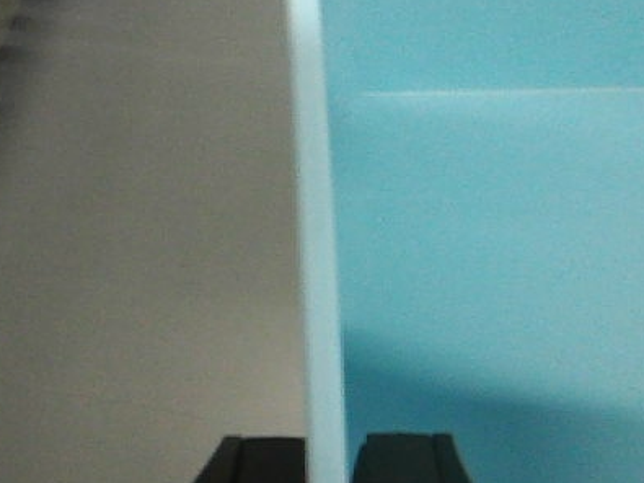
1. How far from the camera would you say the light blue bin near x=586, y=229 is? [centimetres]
20.5 centimeters
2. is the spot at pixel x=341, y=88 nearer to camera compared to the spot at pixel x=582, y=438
Nope
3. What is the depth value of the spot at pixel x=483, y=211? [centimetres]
21.1 centimeters
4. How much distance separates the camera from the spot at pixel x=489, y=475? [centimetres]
18.7 centimeters
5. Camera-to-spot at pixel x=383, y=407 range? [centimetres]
19.9 centimeters
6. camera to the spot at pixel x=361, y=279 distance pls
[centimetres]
21.2 centimeters
